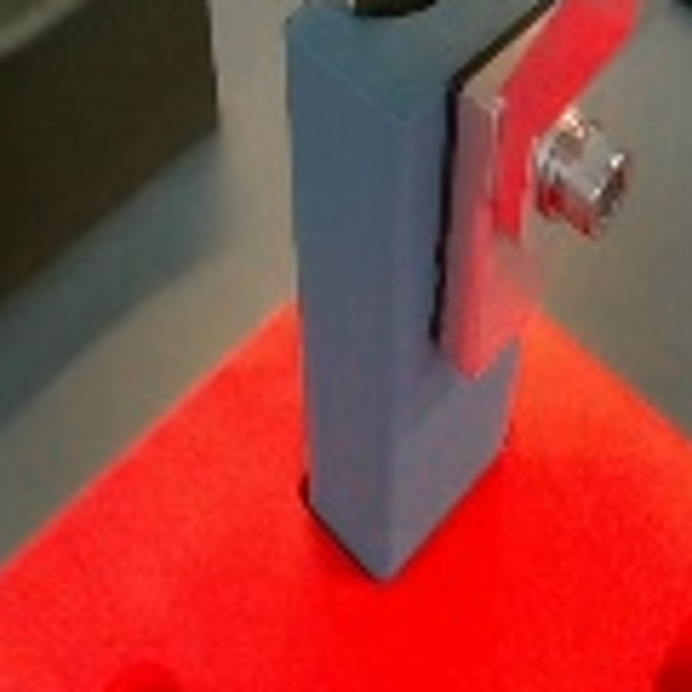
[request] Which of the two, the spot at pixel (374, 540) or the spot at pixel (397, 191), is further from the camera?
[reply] The spot at pixel (374, 540).
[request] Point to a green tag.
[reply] Not in this picture.
